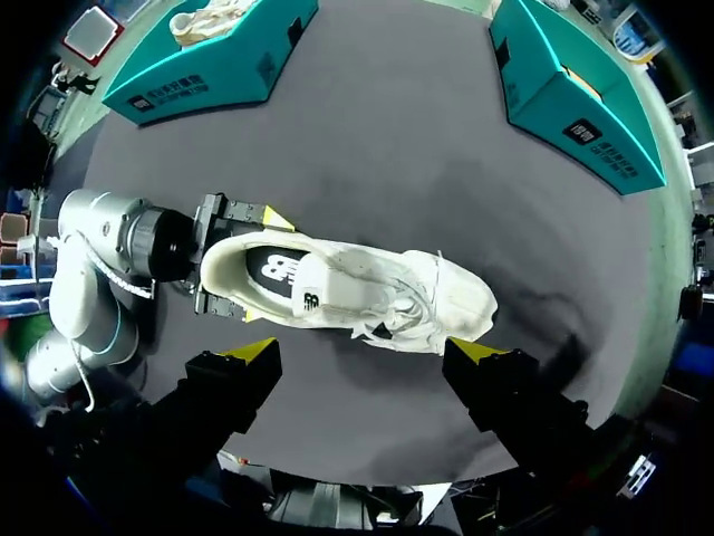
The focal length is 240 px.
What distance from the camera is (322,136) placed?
0.273m

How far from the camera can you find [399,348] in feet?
0.704

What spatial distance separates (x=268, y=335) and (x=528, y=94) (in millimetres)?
472

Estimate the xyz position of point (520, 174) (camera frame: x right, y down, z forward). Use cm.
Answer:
(22.4, -11.6, 26.6)

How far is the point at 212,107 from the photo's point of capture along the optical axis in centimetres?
27.9

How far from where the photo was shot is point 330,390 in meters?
0.269

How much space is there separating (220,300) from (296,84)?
1.034 ft

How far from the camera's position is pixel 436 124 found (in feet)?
0.887

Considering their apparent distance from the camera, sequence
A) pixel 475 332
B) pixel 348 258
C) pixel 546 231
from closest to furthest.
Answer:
pixel 348 258 < pixel 475 332 < pixel 546 231

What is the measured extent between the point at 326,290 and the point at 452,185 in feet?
0.659

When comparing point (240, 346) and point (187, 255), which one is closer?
point (187, 255)

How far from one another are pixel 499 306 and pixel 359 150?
267mm

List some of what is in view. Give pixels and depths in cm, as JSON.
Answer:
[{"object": "dark insole", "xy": [277, 266], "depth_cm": 23.1}, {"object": "shoe", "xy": [357, 289], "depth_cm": 18.3}]

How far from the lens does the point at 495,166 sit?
0.267 meters

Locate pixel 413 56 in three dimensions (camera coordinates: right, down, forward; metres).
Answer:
(0.082, -0.321, 0.271)

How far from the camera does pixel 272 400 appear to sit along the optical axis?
0.270 meters

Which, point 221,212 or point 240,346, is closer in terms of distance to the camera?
point 221,212

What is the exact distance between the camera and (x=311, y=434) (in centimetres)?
26.9
